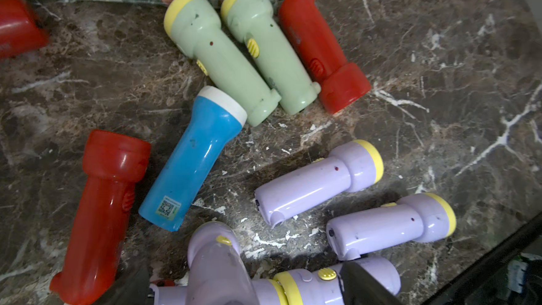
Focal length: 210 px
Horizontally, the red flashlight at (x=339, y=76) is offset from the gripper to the right.
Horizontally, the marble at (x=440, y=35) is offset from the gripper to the right.
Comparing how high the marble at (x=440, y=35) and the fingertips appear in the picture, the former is higher.
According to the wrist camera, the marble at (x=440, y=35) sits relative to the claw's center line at 101 mm up.
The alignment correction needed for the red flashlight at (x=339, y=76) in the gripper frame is 94 mm right and 63 mm up.
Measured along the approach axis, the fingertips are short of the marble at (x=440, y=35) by 261 mm.
